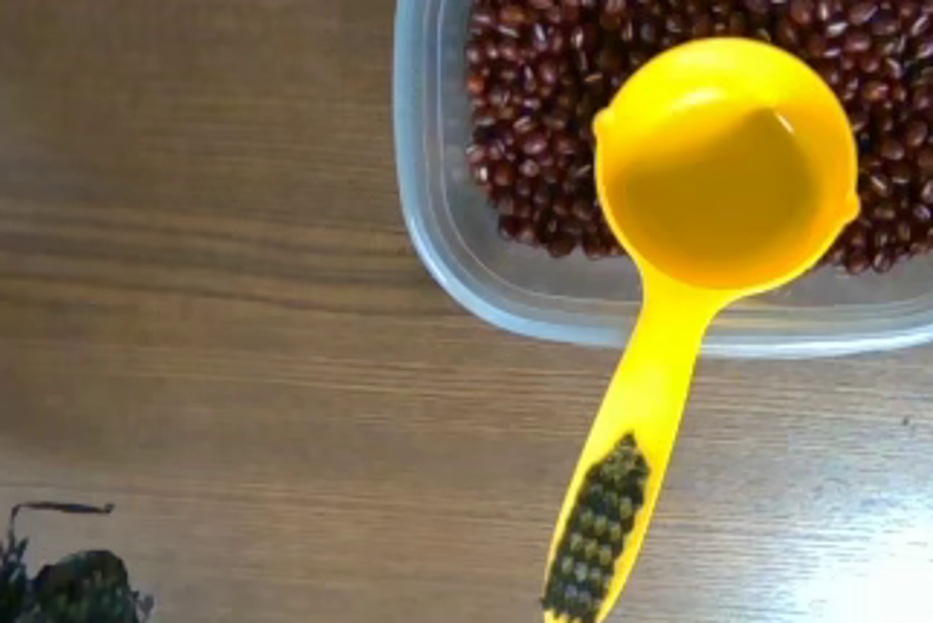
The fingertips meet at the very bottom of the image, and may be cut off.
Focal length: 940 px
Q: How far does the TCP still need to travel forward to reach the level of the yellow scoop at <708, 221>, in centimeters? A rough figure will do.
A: 15 centimeters
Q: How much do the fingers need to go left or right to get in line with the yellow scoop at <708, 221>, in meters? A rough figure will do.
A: Right 0.03 meters
